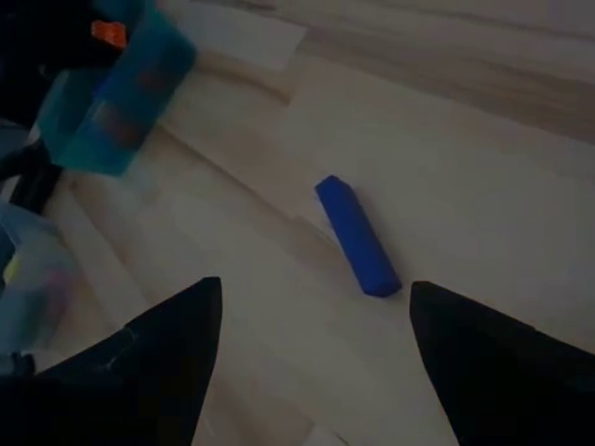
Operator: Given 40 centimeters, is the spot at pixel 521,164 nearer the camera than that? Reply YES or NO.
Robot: YES
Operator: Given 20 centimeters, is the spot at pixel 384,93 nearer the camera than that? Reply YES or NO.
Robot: NO
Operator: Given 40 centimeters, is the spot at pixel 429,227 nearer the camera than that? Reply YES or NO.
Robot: YES
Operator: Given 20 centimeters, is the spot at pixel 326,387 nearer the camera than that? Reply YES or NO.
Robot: NO
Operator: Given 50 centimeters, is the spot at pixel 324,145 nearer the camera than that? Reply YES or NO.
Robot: YES
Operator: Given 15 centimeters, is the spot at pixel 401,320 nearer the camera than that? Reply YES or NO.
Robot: NO
